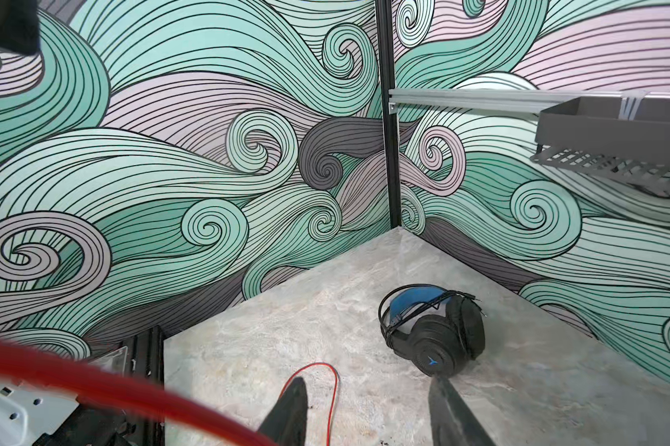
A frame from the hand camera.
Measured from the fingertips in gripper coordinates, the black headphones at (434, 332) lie 11.3 centimeters right, 24.5 centimeters down and 26.9 centimeters forward.
